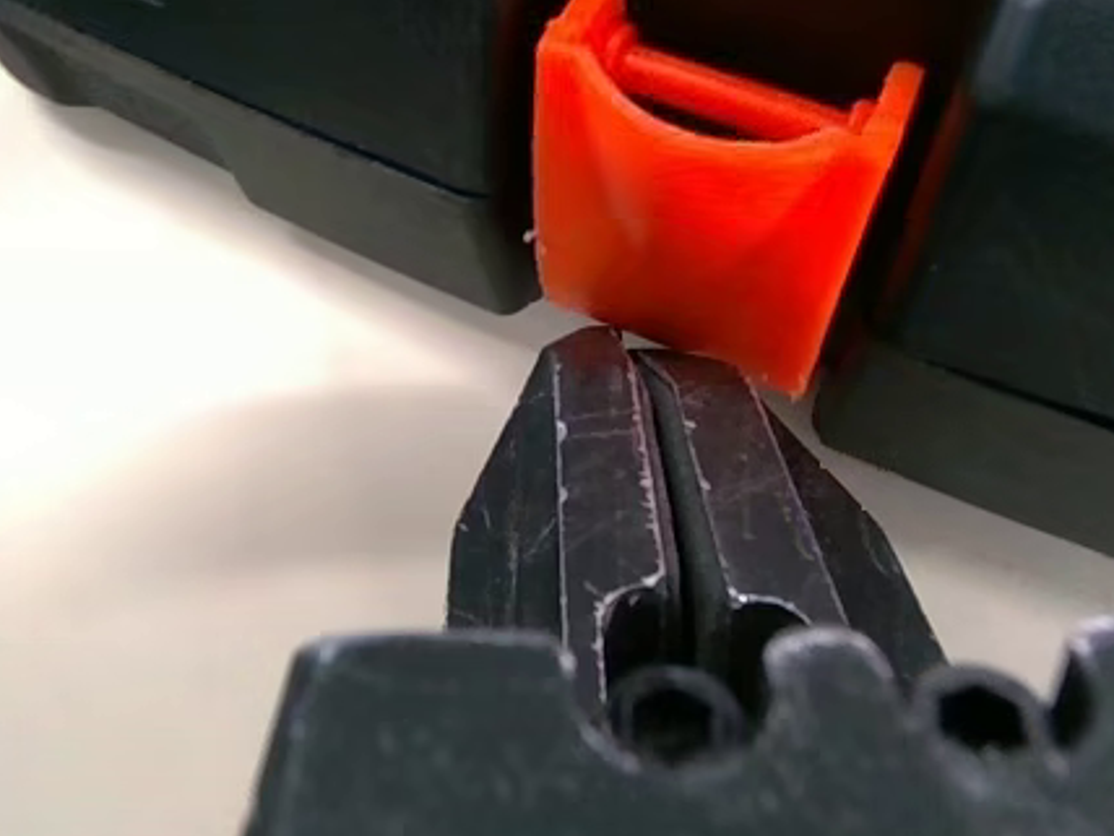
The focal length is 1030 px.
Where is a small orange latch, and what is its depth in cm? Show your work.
Position in the image: (714, 204)
Endpoints: (533, 105), (865, 235)
Apparent size = √((865 - 533)² + (235 - 105)²) = 357 px
Actual size ≈ 2.6 cm
Depth = focal length × actual size / apparent size = 1030 × 2.6 / 357 = 7.5 cm
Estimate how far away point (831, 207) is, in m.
0.07
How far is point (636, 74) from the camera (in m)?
0.08
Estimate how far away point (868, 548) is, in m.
0.06
